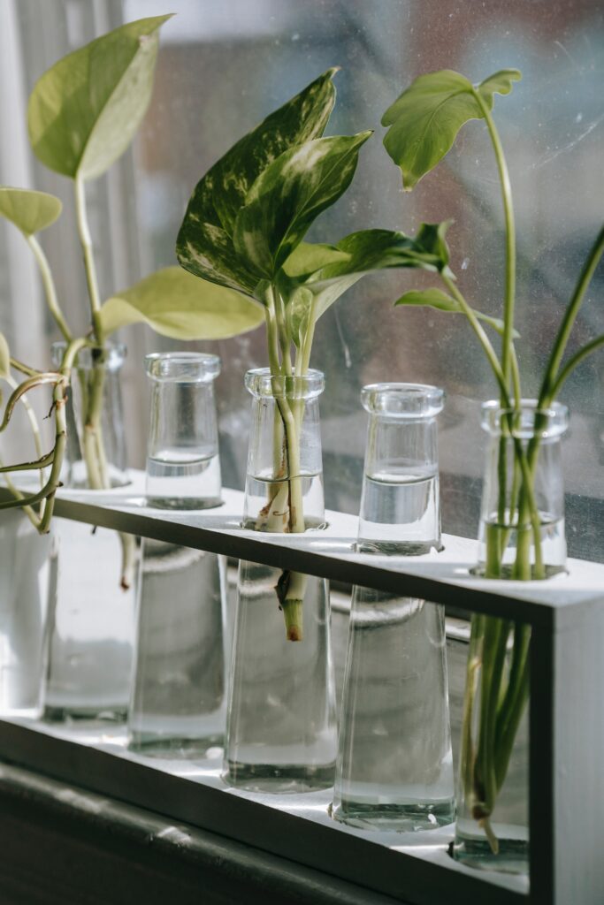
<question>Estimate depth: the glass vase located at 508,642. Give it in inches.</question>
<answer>about 20.4 in</answer>
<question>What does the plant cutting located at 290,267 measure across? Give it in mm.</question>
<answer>about 86 mm</answer>
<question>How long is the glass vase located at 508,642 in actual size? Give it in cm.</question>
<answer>about 14.6 cm</answer>
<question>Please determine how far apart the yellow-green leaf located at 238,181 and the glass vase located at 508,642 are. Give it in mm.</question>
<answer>about 174 mm</answer>
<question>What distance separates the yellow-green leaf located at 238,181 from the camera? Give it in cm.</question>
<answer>about 54.9 cm</answer>
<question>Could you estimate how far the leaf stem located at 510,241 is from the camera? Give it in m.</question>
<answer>about 0.515 m</answer>
